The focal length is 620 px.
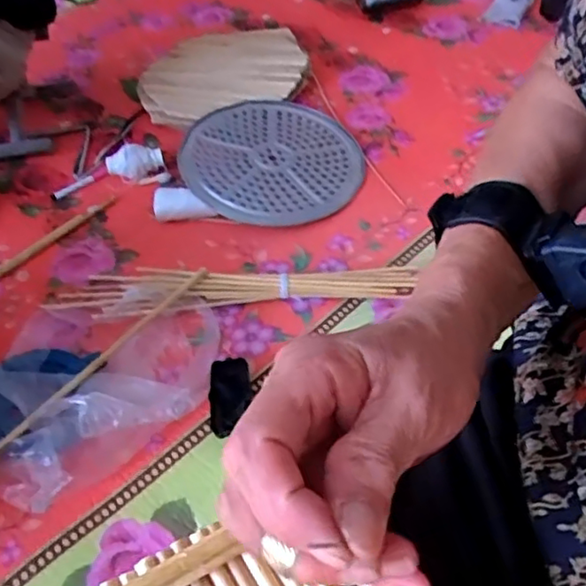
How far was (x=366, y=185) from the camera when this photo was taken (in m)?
1.087

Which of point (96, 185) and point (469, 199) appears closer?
point (469, 199)

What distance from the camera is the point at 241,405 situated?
78.6 cm

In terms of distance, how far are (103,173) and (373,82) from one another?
604 mm

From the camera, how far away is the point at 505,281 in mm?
296

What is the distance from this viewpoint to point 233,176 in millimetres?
1071

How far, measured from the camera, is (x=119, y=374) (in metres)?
0.796

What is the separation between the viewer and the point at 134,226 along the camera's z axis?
1.036 metres

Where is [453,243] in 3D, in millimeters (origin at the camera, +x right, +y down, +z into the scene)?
(78, -24, 304)

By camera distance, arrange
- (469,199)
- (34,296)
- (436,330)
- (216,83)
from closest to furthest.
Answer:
(436,330), (469,199), (34,296), (216,83)

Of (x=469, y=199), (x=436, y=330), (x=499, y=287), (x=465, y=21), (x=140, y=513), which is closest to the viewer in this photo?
(x=436, y=330)

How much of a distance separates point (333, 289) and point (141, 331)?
0.276 metres

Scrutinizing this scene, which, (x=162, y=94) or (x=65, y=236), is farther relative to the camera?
(x=162, y=94)

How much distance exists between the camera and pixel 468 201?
322 mm

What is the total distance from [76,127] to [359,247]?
0.679 m

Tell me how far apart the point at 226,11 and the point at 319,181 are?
858 millimetres

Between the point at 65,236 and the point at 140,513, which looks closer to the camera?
the point at 140,513

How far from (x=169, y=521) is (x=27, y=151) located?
0.816m

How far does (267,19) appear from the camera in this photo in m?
1.550

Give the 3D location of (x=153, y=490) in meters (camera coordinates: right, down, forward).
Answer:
(-0.165, 0.234, 0.735)

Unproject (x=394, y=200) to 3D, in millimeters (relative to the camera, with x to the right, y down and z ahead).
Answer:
(175, -160, 1078)

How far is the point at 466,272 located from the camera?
0.280m

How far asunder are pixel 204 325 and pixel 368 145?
488 mm
